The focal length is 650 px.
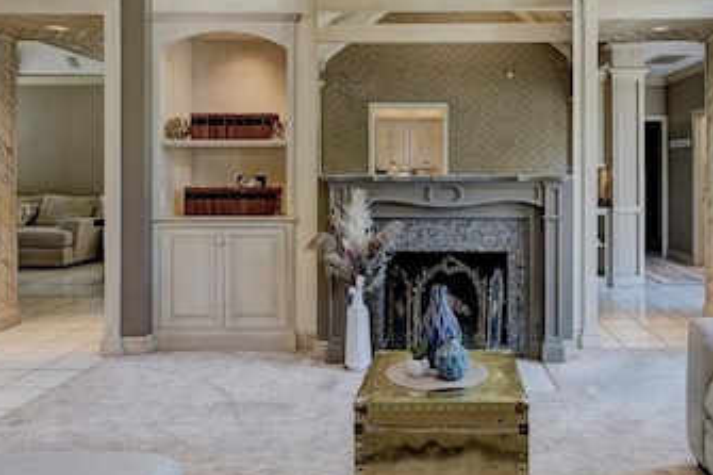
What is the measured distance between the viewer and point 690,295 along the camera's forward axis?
6.66 m

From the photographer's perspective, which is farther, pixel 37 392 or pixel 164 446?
pixel 37 392

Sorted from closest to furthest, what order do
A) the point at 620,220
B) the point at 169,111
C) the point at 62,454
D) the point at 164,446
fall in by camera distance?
the point at 62,454, the point at 164,446, the point at 169,111, the point at 620,220

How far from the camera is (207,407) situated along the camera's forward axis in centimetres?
386

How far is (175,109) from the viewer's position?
5287 mm

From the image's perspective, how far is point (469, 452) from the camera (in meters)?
2.09

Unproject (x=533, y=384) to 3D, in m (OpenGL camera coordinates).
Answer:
(1.10, -0.90, -3.99)

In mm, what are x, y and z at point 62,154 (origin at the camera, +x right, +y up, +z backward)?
(-4686, 1405, -11213)

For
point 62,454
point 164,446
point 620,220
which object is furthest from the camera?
point 620,220

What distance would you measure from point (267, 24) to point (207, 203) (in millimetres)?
1436

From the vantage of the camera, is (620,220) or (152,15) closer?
(152,15)

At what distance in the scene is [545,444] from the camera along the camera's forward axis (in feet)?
10.2

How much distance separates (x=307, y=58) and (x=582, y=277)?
2.65m

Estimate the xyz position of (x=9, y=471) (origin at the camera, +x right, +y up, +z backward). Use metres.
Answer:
(-0.92, -0.62, -1.98)

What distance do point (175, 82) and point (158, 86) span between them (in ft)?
0.87

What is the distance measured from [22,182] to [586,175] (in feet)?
31.8

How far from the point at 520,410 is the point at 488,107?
4.18 metres

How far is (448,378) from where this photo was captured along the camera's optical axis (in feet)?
7.48

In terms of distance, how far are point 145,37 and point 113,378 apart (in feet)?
7.85

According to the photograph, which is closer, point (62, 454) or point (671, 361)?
point (62, 454)

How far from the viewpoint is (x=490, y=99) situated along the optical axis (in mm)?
5753

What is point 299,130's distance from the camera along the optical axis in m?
4.93

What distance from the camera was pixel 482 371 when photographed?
7.80 feet
